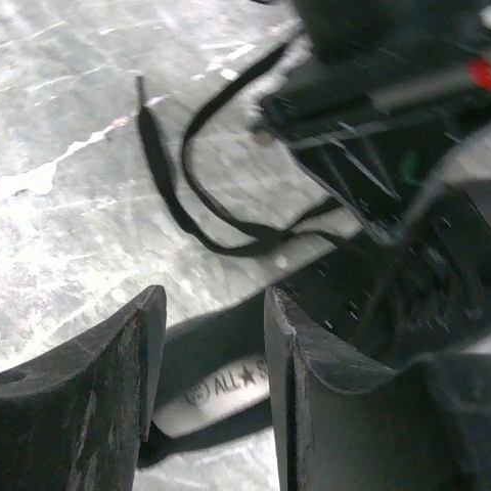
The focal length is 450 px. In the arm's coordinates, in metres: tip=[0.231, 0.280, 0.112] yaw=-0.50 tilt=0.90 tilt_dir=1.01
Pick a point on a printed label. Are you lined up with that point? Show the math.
Printed label: pixel (233, 389)
Where the gripper would land, going straight down: (208, 282)
Error right in the image ≈ 0.013 m
Error up in the image ≈ -0.053 m
Image right, in the arm's axes = (cos(yaw), sin(yaw)) = (cos(-0.50), sin(-0.50)) = (0.878, -0.479)
Image up, in the arm's axes = (-sin(yaw), cos(yaw)) = (0.479, 0.878)
Move = error right · image right + error up · image up = 0.013 · (0.878, -0.479) + (-0.053) · (0.479, 0.878) = (-0.014, -0.053) m
New position = tip + move = (0.231, 0.280) + (-0.014, -0.053) = (0.217, 0.227) m
Distance to move = √((-0.014)² + (-0.053)²) = 0.055 m
Lined up (within 0.02 m)? 0.055 ≥ 0.02, so no
